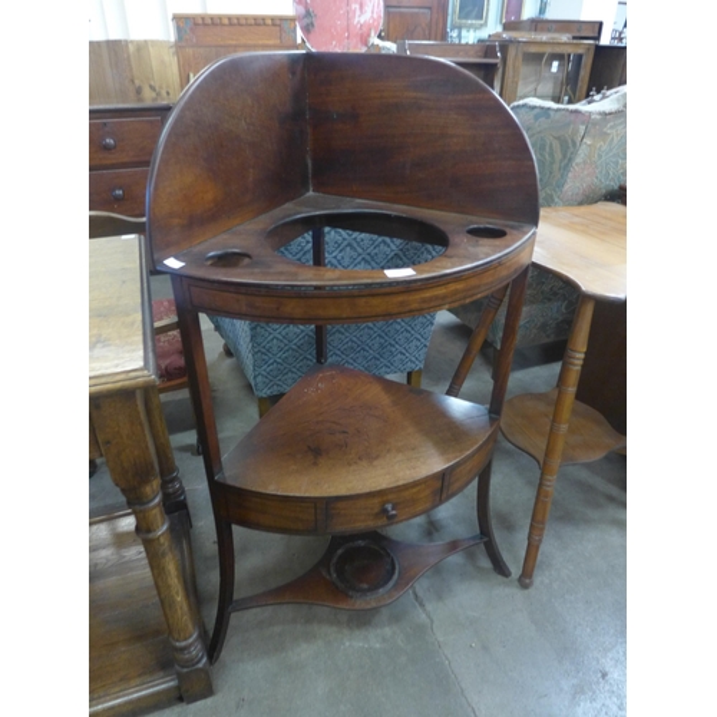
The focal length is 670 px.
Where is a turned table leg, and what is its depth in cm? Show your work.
Position in the image: (151, 518)
Endpoints: (116, 395), (200, 699)
Size in pixels = √((200 − 116)² + (699 − 395)²) = 315 px
Actual size ≈ 47.3 cm
Distance = focal length × actual size / size in pixels = 670 × 47.3 / 315 = 100.6 cm
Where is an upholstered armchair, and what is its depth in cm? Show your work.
Position in the image: (564, 184)
Endpoints: (524, 344), (592, 98)
Size in pixels = √((592 − 524)² + (344 − 98)²) = 255 px
Actual size ≈ 68.4 cm
Distance = focal length × actual size / size in pixels = 670 × 68.4 / 255 = 179.7 cm
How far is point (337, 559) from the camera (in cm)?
139.8
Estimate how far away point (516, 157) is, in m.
1.142
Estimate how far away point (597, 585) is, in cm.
146.7
